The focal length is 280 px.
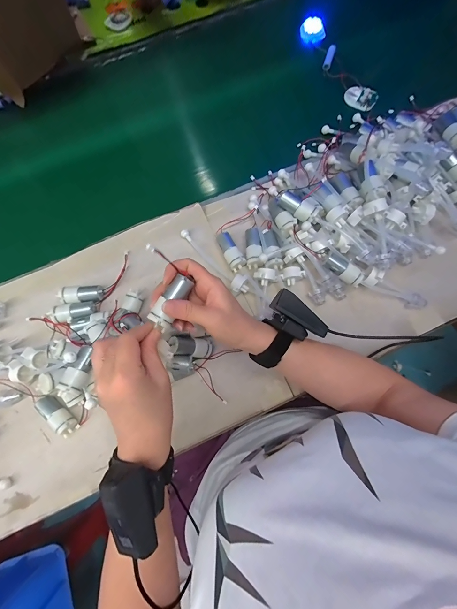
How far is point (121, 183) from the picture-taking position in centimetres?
93.4

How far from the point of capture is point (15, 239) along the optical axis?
2.986 ft

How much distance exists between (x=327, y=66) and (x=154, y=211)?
26.28 inches

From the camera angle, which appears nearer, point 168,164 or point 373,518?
point 373,518

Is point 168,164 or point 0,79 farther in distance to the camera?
point 168,164

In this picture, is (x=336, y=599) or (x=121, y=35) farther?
(x=121, y=35)

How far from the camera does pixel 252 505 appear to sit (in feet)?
0.719

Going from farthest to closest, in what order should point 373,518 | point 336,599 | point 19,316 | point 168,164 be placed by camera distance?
point 168,164
point 19,316
point 373,518
point 336,599

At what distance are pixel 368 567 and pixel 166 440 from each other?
17.4cm

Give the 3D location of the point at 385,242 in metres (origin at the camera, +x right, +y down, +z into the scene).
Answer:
(0.224, -0.088, 0.403)

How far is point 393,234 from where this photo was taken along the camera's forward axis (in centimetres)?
40.3

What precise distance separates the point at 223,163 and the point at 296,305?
72.0cm

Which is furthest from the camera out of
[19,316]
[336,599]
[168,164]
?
[168,164]

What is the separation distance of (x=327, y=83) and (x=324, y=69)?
0.029 metres

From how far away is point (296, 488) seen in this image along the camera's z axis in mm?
218

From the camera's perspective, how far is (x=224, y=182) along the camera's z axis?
940 millimetres

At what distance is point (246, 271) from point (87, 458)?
0.352m

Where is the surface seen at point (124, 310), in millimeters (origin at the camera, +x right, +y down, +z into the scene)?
(-154, 9, 418)

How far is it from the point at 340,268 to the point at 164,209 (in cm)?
78.0

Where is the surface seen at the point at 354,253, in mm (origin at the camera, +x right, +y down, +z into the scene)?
(193, -79, 434)

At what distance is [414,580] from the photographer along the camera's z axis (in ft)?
0.505

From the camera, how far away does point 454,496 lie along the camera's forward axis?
185 millimetres

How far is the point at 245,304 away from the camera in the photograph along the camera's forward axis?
44.2cm
